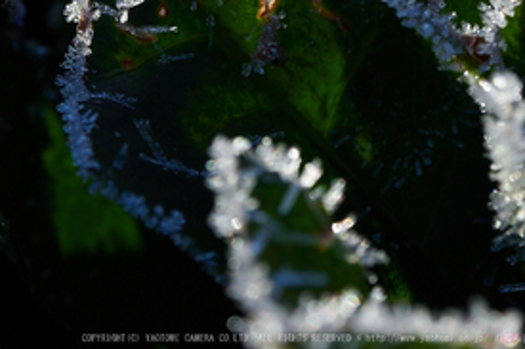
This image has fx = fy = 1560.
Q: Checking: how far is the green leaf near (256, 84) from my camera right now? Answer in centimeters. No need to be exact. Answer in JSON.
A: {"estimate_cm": 9}
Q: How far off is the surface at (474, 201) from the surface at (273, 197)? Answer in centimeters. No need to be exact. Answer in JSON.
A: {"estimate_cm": 2}
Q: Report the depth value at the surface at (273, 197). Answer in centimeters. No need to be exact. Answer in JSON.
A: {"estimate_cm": 8}
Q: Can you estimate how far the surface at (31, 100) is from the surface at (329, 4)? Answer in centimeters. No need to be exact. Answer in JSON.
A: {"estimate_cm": 2}
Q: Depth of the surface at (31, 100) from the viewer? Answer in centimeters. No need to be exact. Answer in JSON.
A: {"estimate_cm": 10}
